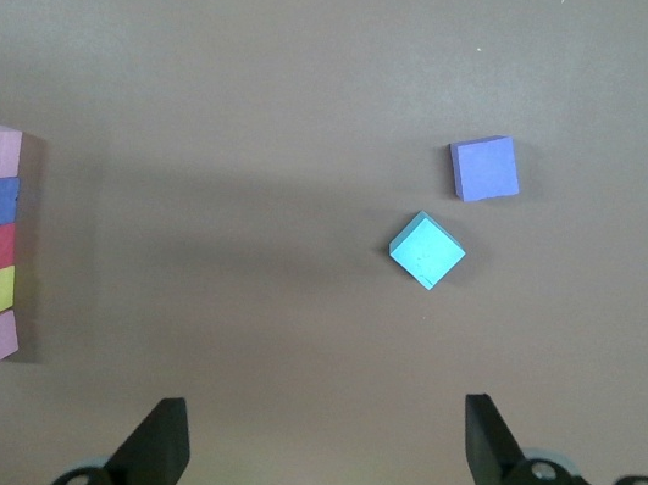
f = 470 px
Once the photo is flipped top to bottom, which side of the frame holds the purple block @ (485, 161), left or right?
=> Right.
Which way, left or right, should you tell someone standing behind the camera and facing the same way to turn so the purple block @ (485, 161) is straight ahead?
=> Right.
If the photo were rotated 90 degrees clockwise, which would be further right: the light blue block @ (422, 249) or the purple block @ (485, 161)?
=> The purple block.
